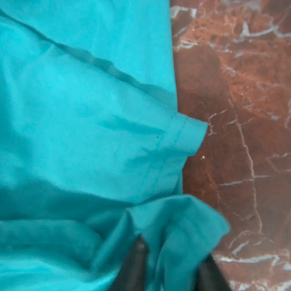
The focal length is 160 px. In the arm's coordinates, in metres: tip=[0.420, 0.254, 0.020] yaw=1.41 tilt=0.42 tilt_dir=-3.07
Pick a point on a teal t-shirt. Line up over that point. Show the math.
Teal t-shirt: pixel (53, 113)
Spot straight below the gripper: (167, 235)
Gap right in the image: about -0.065 m
Gap up in the image: about 0.068 m
Image right, in the arm's axes = (cos(yaw), sin(yaw)) = (cos(1.41), sin(1.41)) = (0.160, 0.987)
Image up, in the arm's axes = (-sin(yaw), cos(yaw)) = (-0.987, 0.160)
Move = gap right * image right + gap up * image up = -0.065 * (0.160, 0.987) + 0.068 * (-0.987, 0.160) = (-0.078, -0.053) m
Goal = tip + move = (0.420, 0.254) + (-0.078, -0.053) = (0.342, 0.201) m
Distance to move = sqrt((-0.078)^2 + (-0.053)^2) = 0.094 m
Lined up already (within 0.02 m)? 0.094 >= 0.02, so no
